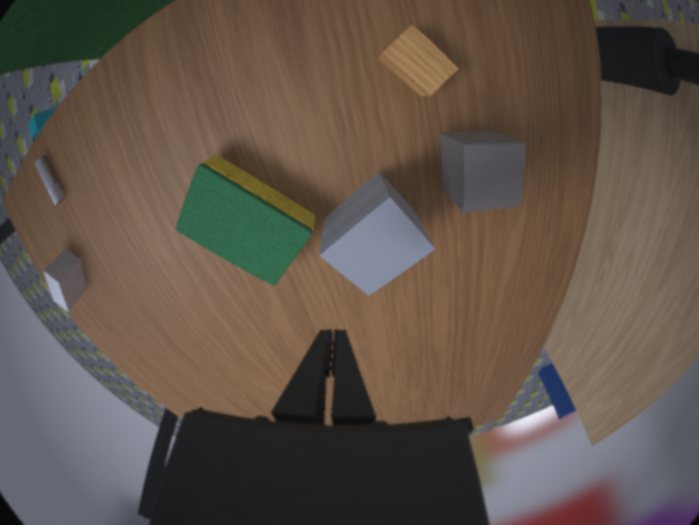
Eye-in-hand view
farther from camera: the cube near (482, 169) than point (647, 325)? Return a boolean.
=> false
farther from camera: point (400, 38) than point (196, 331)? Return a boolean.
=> false
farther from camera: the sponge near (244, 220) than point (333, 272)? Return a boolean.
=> false
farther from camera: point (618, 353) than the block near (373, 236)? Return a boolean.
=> true
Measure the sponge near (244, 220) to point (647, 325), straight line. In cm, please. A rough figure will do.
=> roughly 69 centimeters
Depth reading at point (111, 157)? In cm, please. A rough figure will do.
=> roughly 17 centimeters
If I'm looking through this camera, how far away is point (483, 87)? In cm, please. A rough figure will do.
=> roughly 16 centimeters
